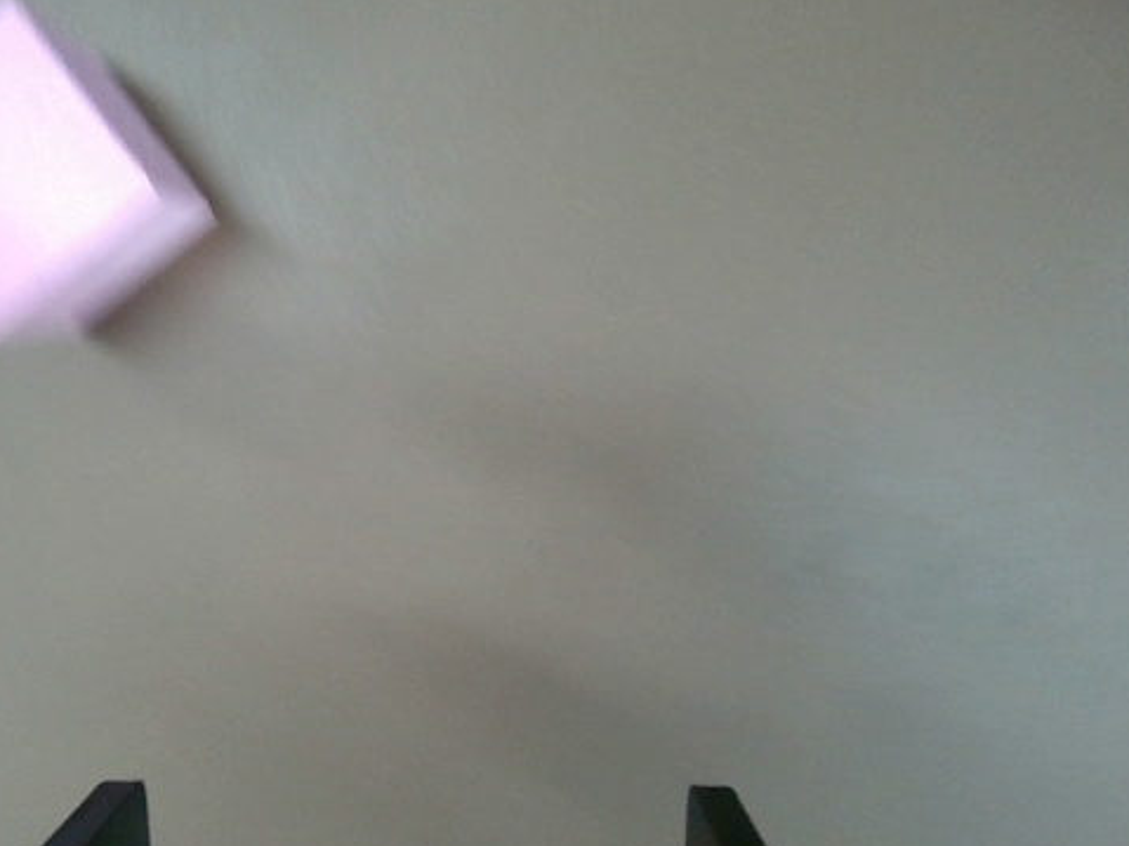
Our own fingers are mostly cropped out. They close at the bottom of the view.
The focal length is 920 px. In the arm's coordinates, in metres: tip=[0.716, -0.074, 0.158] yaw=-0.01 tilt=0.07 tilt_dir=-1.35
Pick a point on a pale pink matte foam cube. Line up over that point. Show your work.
Pale pink matte foam cube: at (3, 151)
Going straight down, the gripper lands at: (437, 598)
Gap right in the picture ≈ -0.108 m
Gap up in the picture ≈ 0.141 m
Picture right, in the arm's axes = (cos(yaw), sin(yaw)) = (cos(-0.01), sin(-0.01)) = (1.000, -0.010)
Picture up, in the arm's axes = (-sin(yaw), cos(yaw)) = (0.010, 1.000)
Move = gap right × picture right + gap up × picture up = -0.108 × (1.000, -0.010) + 0.141 × (0.010, 1.000) = (-0.107, 0.142) m
New position = tip + move = (0.716, -0.074) + (-0.107, 0.142) = (0.609, 0.068) m
Distance to move = √((-0.107)² + 0.142²) = 0.178 m
Lined up before the move (within 0.02 m)? 0.178 ≥ 0.02, so no
